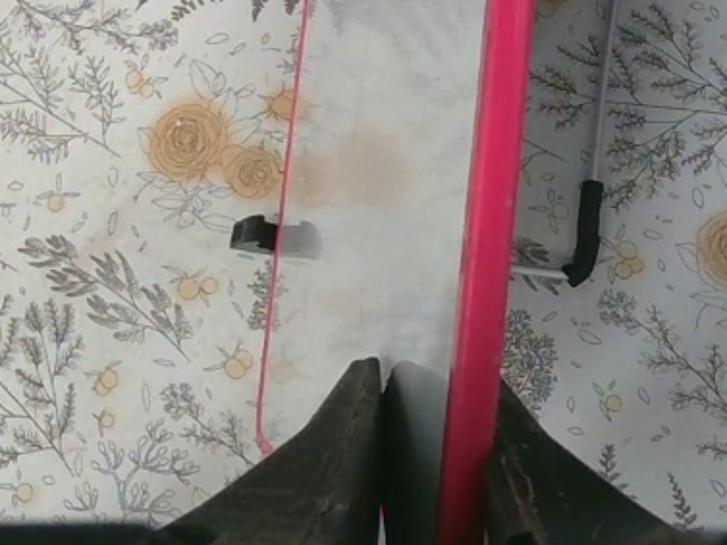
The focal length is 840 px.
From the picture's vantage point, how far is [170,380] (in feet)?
1.381

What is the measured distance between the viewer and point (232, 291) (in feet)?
1.387

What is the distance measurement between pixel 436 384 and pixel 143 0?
40.6cm

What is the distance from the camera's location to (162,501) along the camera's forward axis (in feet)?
1.348

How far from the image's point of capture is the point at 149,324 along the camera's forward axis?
429 millimetres

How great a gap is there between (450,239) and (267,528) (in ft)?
0.161

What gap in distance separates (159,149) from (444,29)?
340mm

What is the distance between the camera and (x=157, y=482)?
0.413m

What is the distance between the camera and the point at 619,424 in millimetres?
373

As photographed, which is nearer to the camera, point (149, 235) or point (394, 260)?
point (394, 260)

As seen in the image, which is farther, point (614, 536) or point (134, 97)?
point (134, 97)

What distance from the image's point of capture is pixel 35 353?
438 millimetres

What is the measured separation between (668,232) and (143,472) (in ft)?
0.912

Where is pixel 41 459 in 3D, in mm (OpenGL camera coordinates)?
(-159, -93, -428)

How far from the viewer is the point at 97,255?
44.1cm

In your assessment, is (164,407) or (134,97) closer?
(164,407)

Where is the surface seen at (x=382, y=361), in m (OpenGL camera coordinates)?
(0.003, -0.015, -0.139)

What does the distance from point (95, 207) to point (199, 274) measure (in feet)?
0.226

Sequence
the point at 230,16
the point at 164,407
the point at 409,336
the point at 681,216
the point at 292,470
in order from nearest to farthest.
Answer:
the point at 292,470, the point at 409,336, the point at 681,216, the point at 164,407, the point at 230,16

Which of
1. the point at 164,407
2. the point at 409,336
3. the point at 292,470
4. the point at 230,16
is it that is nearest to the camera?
the point at 292,470

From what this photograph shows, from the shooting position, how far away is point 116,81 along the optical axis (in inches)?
17.97

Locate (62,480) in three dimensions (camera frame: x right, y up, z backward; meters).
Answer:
(-0.148, -0.103, -0.423)

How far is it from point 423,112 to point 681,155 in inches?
11.64
